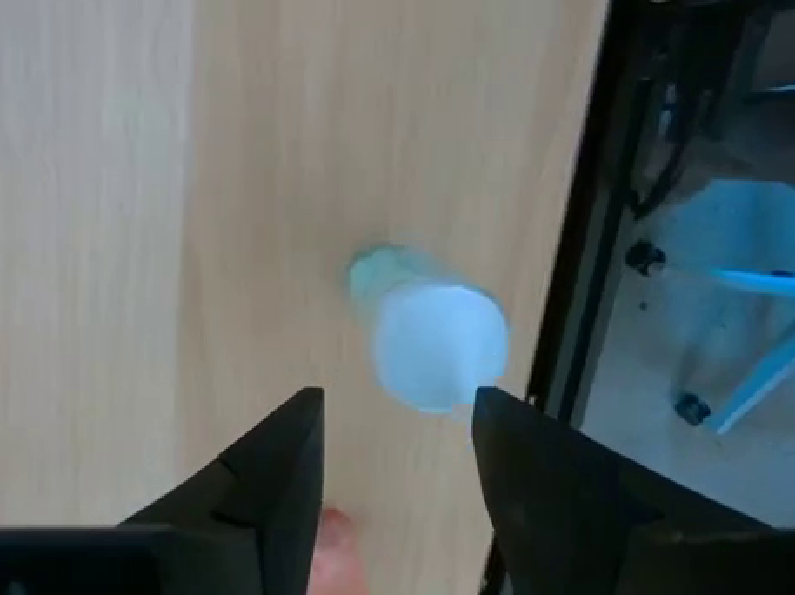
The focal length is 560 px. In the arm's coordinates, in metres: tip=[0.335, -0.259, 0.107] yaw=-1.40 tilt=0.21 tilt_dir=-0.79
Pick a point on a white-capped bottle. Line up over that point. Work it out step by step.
White-capped bottle: pixel (439, 341)
Going straight down, the gripper lands at: (341, 332)
Error right in the picture ≈ 0.008 m
Error up in the picture ≈ 0.014 m
Picture right, in the arm's axes = (cos(yaw), sin(yaw)) = (cos(-1.40), sin(-1.40)) = (0.170, -0.985)
Picture up, in the arm's axes = (-sin(yaw), cos(yaw)) = (0.985, 0.170)
Move = error right * picture right + error up * picture up = 0.008 * (0.170, -0.985) + 0.014 * (0.985, 0.170) = (0.015, -0.005) m
Target = tip + move = (0.335, -0.259) + (0.015, -0.005) = (0.350, -0.264) m
Length of the move = sqrt(0.015^2 + (-0.005)^2) = 0.016 m
Already lined up (within 0.02 m)? 0.016 < 0.02, so yes
